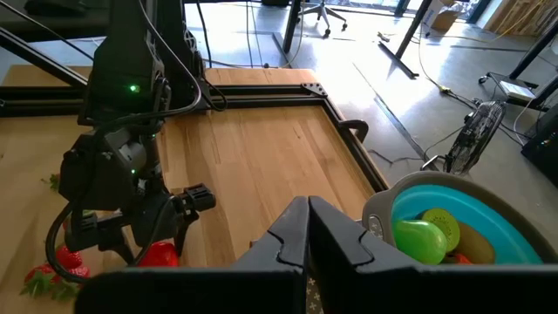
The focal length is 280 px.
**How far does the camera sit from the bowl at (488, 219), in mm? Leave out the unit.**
350

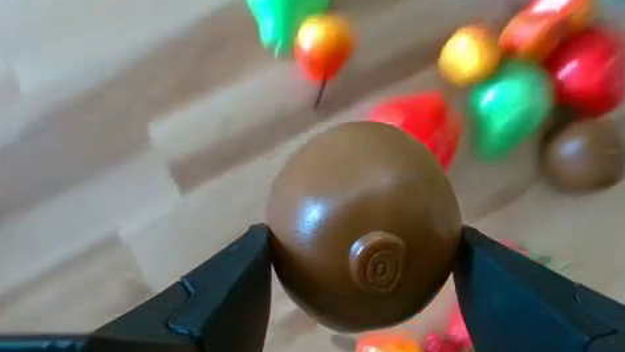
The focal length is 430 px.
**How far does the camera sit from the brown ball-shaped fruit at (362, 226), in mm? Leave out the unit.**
90

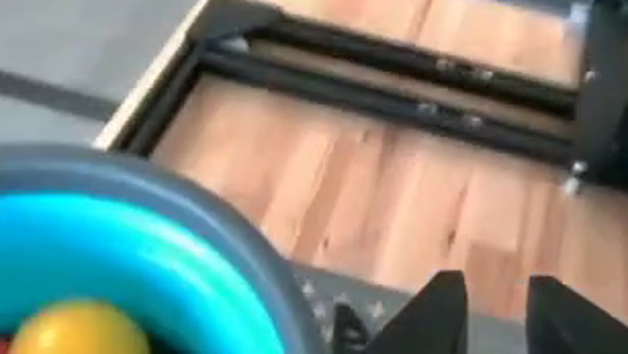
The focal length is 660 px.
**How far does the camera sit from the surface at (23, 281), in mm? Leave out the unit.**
253

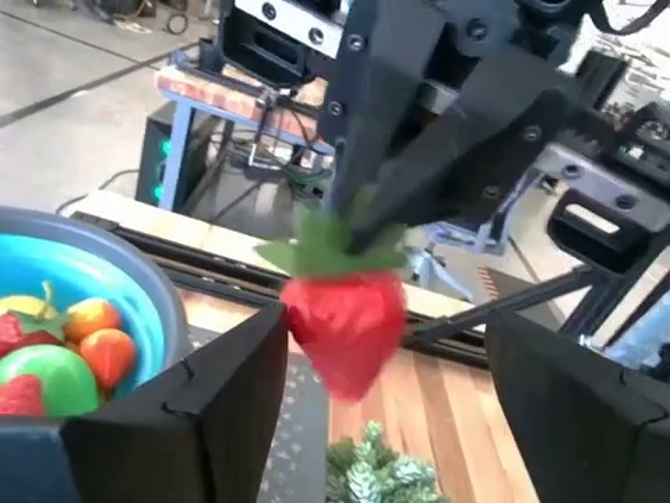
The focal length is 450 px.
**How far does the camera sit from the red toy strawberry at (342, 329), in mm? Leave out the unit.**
103

